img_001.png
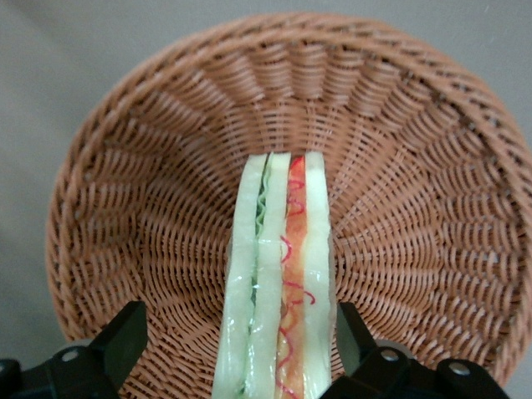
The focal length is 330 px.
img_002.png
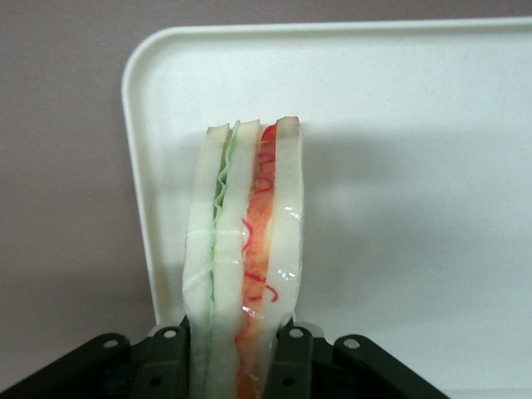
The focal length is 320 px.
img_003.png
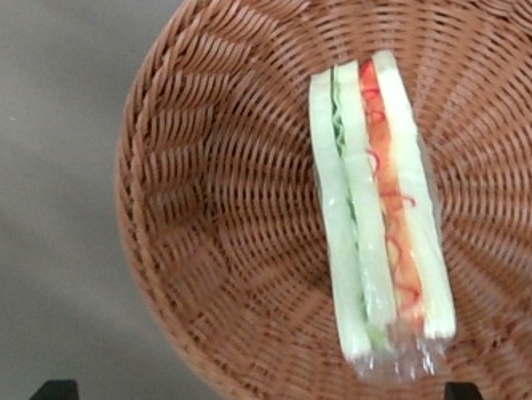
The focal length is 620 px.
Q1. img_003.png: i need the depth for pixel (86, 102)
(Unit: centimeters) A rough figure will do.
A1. About 37 cm.

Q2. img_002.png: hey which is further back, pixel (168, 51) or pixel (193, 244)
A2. Pixel (168, 51), by depth.

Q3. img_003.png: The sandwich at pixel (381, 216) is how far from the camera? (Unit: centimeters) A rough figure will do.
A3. Its depth is about 28 cm.

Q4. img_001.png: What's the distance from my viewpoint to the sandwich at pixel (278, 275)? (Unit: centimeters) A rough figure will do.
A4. The camera is 16 cm from the sandwich at pixel (278, 275).

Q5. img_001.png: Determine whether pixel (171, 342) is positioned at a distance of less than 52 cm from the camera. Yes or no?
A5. Yes

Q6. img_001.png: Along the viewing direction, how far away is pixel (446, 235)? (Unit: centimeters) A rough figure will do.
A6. Approximately 22 cm.

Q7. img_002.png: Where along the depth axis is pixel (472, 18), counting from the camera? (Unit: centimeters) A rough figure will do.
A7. 17 cm from the camera.

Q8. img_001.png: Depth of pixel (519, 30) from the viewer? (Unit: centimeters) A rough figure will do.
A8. Approximately 20 cm.

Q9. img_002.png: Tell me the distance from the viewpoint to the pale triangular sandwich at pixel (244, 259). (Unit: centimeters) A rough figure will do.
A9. Somewhere near 12 cm.

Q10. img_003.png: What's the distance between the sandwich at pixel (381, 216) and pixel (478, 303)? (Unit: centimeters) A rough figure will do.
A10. Roughly 13 cm in a straight line.

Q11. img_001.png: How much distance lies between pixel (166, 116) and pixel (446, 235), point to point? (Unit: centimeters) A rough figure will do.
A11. They're about 20 cm apart.

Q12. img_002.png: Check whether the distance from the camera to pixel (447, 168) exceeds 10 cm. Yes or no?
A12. Yes

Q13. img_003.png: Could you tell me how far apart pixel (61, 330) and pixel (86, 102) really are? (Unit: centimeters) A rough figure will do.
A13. 15 cm or so.

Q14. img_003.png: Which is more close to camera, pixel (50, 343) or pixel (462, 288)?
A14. That's pixel (462, 288).

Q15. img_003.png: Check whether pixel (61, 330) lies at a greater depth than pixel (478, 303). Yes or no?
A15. Yes

